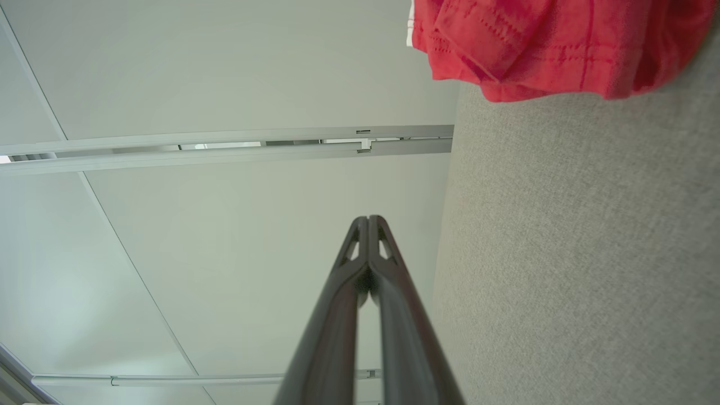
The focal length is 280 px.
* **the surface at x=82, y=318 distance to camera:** 33 inches
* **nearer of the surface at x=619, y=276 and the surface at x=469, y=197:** The surface at x=619, y=276
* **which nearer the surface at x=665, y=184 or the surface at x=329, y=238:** The surface at x=665, y=184
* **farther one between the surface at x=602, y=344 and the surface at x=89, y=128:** The surface at x=89, y=128
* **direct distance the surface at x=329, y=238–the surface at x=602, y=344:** 25 inches
